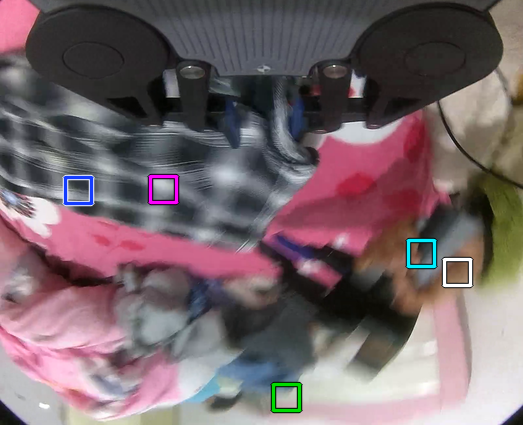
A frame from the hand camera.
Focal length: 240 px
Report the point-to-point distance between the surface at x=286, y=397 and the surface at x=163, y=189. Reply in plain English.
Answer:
Around 50.2 inches.
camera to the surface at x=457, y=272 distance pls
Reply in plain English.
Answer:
5.9 inches, roughly.
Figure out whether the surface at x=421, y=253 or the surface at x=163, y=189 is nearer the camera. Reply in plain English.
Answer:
Should be the surface at x=421, y=253.
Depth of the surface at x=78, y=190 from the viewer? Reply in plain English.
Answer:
The surface at x=78, y=190 sits about 8.6 inches away.
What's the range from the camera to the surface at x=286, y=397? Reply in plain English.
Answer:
Approximately 39.3 inches.
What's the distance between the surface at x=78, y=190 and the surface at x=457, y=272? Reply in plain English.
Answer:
15.1 inches or so.
